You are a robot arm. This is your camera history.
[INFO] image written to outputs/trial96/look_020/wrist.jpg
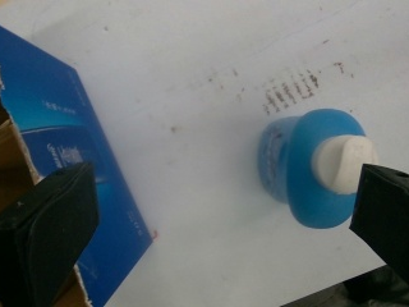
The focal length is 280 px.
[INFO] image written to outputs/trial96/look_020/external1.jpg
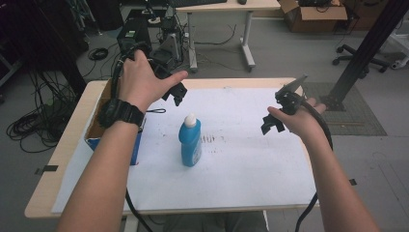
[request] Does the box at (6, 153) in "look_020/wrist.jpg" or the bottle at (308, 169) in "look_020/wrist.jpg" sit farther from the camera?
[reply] The box is more distant.
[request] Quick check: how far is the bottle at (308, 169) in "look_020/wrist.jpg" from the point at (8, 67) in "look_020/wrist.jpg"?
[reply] Roughly 23.7 centimetres in a straight line.
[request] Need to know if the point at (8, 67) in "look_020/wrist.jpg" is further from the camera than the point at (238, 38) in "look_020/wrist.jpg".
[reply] No.
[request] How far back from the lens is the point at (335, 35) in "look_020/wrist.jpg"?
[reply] The camera is 33.3 centimetres from the point at (335, 35) in "look_020/wrist.jpg".
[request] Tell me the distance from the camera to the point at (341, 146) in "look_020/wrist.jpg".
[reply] 14.9 centimetres or so.
